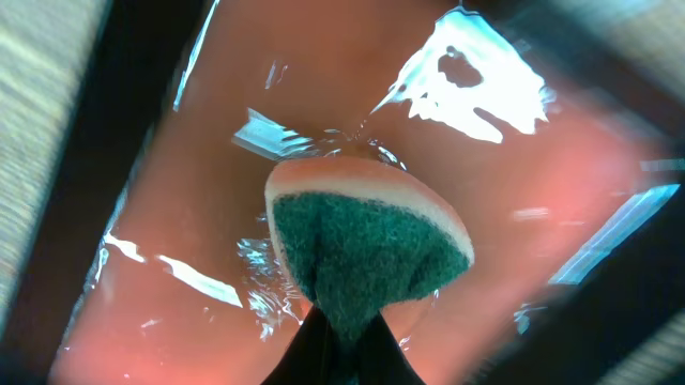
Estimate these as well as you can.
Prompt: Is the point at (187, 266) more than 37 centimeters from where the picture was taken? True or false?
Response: False

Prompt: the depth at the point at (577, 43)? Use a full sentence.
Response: The picture puts the point at (577, 43) at a depth of 11.9 centimeters.

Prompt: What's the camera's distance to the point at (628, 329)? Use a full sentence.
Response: From the lens, the point at (628, 329) is about 14.1 centimeters away.

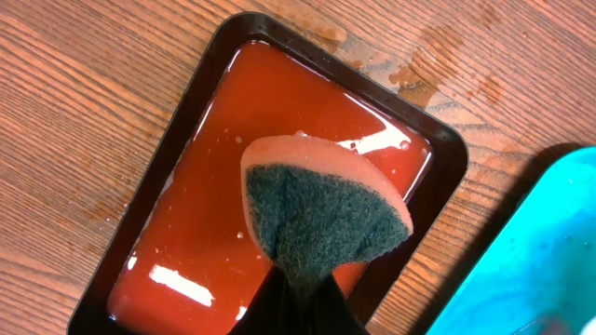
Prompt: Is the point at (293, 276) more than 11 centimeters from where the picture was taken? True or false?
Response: False

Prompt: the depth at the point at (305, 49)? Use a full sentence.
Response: The picture puts the point at (305, 49) at a depth of 20.6 centimeters.

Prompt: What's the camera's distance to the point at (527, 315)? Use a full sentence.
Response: From the lens, the point at (527, 315) is about 26.2 centimeters away.

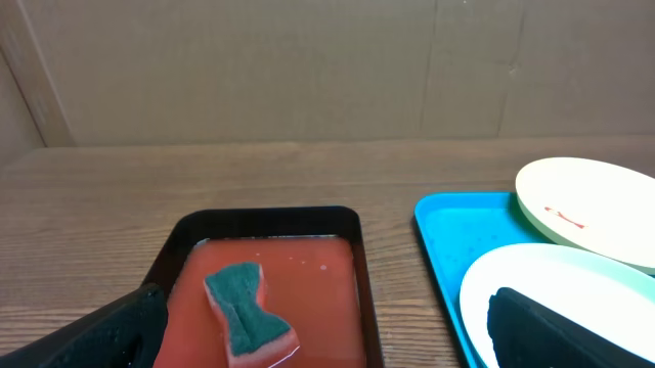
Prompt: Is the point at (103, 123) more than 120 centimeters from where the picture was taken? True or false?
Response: False

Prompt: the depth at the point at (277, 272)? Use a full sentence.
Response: The picture puts the point at (277, 272) at a depth of 32.9 centimeters.

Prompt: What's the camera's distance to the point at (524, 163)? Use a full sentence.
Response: From the lens, the point at (524, 163) is about 52.5 centimeters away.

